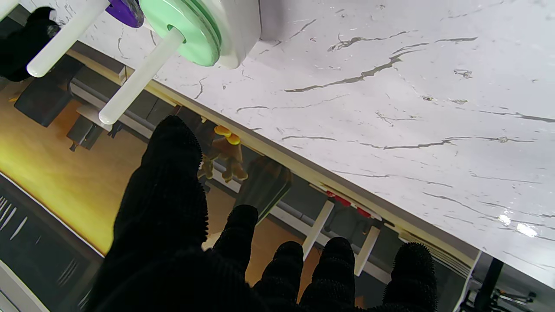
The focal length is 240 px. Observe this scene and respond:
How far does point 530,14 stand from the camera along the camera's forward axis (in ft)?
0.291

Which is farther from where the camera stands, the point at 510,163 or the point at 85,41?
the point at 85,41

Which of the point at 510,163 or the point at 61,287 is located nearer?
the point at 510,163

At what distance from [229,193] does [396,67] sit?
0.591 m

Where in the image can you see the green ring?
[182,28]

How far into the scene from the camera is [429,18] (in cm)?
11.1

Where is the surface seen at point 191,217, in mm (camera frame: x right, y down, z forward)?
(-22, 16, 69)

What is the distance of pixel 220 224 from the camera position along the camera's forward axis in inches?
26.42

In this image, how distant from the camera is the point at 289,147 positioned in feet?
1.297

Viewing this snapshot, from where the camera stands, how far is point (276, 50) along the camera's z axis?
19.6 cm

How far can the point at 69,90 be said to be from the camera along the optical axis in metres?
0.813

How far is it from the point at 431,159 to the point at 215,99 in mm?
320

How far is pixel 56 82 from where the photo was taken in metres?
0.824

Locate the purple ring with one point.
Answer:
[125,10]

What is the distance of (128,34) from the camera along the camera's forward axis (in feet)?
1.223

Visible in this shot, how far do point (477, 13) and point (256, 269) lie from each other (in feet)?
2.145

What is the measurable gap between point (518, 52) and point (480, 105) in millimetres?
38

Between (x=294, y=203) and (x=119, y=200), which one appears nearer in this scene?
(x=294, y=203)

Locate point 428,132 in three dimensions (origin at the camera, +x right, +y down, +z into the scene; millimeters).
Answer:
(121, -23, 179)
